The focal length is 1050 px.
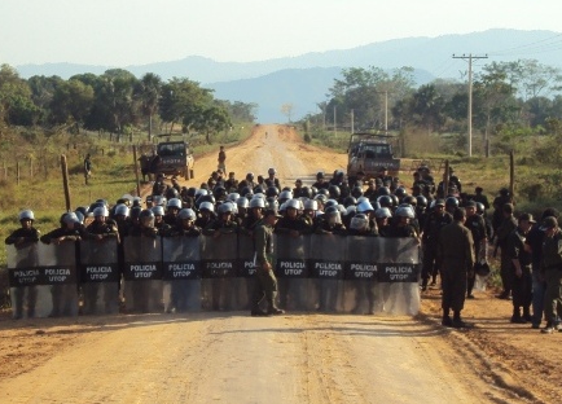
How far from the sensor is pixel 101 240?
56.5ft

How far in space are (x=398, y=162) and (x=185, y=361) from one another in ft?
104

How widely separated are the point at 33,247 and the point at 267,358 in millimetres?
5941

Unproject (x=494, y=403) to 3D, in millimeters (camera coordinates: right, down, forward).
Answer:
(2249, 2125, 11089)

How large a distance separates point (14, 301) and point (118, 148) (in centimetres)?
5744

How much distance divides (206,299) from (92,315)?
6.22 ft

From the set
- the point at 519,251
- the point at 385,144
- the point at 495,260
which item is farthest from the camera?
the point at 385,144

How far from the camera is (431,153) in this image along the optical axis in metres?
74.3

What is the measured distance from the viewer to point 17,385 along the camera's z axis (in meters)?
11.7

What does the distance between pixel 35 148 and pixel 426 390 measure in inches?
1971

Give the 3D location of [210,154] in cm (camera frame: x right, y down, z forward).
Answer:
(-472, -316, 7012)

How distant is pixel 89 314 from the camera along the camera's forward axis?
688 inches

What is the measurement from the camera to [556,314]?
1570 cm

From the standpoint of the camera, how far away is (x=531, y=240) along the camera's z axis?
1613 centimetres

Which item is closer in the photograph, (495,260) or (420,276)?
(420,276)

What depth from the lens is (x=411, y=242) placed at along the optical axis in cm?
1714

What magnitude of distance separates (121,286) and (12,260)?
1.88 metres

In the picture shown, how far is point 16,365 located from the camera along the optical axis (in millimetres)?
13197

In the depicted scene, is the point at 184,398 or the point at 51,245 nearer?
the point at 184,398

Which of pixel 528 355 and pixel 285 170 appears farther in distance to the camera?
pixel 285 170

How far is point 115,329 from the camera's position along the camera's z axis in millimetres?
15799

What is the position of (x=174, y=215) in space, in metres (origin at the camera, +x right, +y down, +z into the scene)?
(-1.91, 0.24, 18.82)

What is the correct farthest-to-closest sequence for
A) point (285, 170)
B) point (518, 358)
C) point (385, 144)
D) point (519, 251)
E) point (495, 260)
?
point (285, 170) → point (385, 144) → point (495, 260) → point (519, 251) → point (518, 358)
